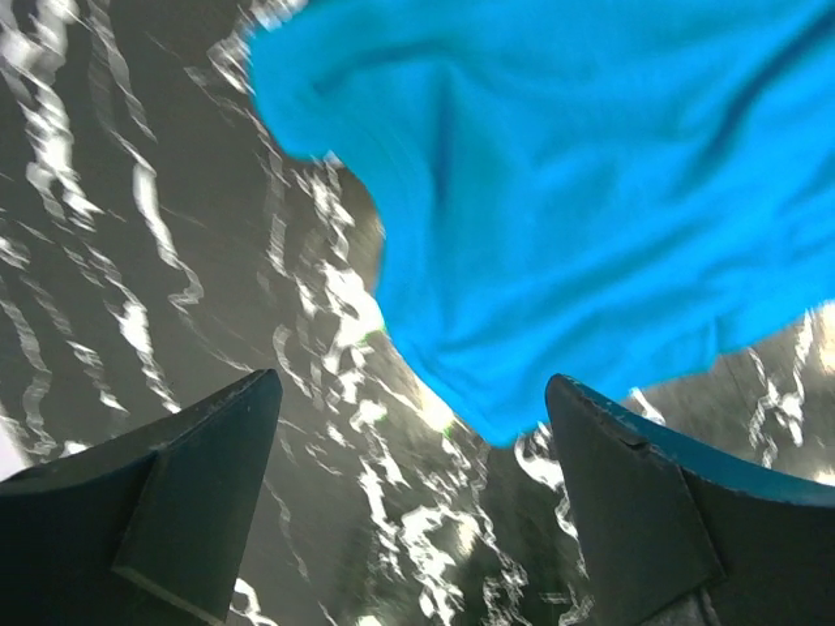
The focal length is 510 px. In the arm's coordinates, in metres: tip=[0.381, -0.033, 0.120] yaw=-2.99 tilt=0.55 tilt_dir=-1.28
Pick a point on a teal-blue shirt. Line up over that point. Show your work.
Teal-blue shirt: pixel (598, 176)
Where the gripper would land: (433, 292)
Error right in the image ≈ 0.069 m
Error up in the image ≈ 0.055 m
Image right, in the arm's axes = (cos(yaw), sin(yaw)) = (cos(-2.99), sin(-2.99)) = (-0.989, -0.151)
Image up, in the arm's axes = (-sin(yaw), cos(yaw)) = (0.151, -0.989)
Move = error right · image right + error up · image up = 0.069 · (-0.989, -0.151) + 0.055 · (0.151, -0.989) = (-0.060, -0.065) m
Target = tip + move = (0.381, -0.033) + (-0.060, -0.065) = (0.321, -0.098) m
Length of the move = √((-0.060)² + (-0.065)²) = 0.088 m
Lined up already (within 0.02 m)? 0.088 ≥ 0.02, so no
